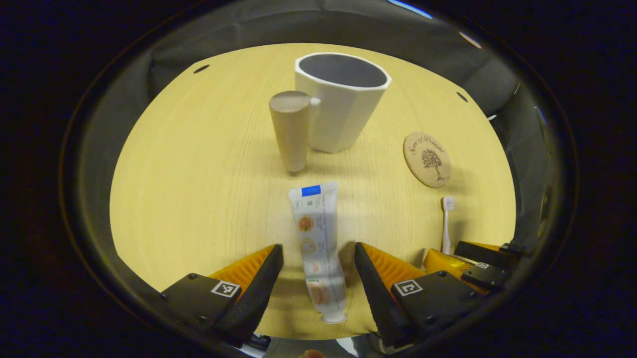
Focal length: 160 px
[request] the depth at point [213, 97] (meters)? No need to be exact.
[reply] 0.21
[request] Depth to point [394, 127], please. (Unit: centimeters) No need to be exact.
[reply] 21
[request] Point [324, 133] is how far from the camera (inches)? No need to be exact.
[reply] 6
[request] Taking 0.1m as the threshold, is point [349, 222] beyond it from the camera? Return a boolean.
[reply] true
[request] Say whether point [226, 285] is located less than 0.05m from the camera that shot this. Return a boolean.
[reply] false
